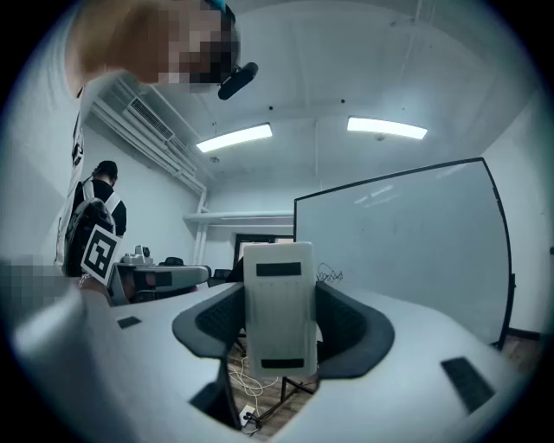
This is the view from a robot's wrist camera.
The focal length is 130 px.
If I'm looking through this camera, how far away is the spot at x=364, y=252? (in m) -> Its depth is about 0.56 m.
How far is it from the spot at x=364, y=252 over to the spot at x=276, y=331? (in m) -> Approximately 0.64 m.
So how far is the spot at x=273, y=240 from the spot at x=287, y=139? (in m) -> I get 2.05 m.
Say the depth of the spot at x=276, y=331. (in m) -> Around 0.08 m.
